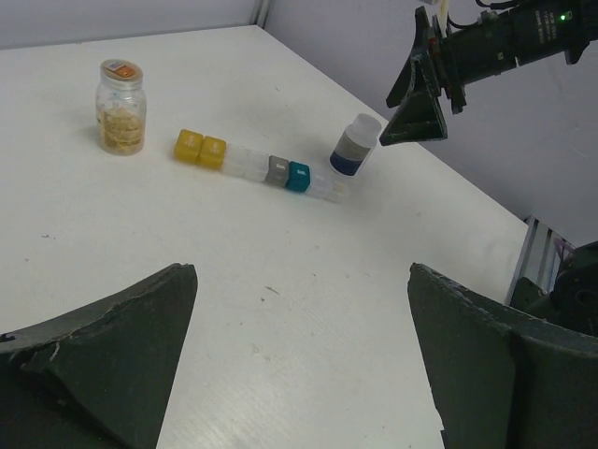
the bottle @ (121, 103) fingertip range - 33.2 centimeters
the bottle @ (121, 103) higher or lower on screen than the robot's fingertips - higher
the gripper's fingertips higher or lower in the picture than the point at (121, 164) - lower
